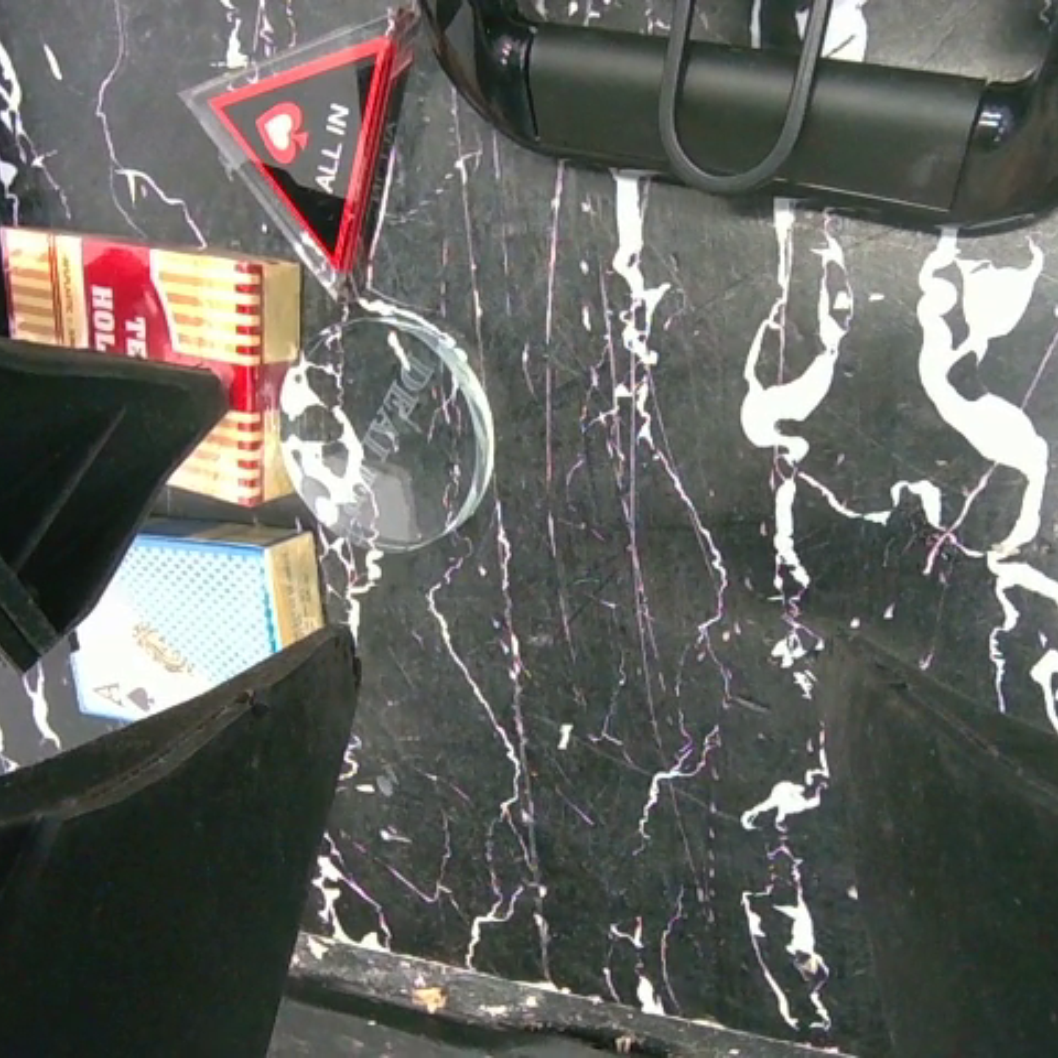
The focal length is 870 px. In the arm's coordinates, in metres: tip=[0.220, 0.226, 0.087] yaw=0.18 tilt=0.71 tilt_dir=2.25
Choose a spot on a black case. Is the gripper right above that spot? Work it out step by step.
Black case: pixel (818, 93)
Where the gripper would land: (700, 549)
Offset right in the picture ≈ 0.027 m
Offset up in the picture ≈ 0.096 m
Picture right, in the arm's axes = (cos(yaw), sin(yaw)) = (cos(0.18), sin(0.18)) = (0.984, 0.179)
Picture up, in the arm's axes = (-sin(yaw), cos(yaw)) = (-0.179, 0.984)
Move = offset right * picture right + offset up * picture up = 0.027 * (0.984, 0.179) + 0.096 * (-0.179, 0.984) = (0.009, 0.099) m
Goal = tip + move = (0.220, 0.226) + (0.009, 0.099) = (0.229, 0.325) m
Distance to move = sqrt(0.009^2 + 0.099^2) = 0.099 m
Lined up (within 0.02 m)? 0.099 >= 0.02, so no
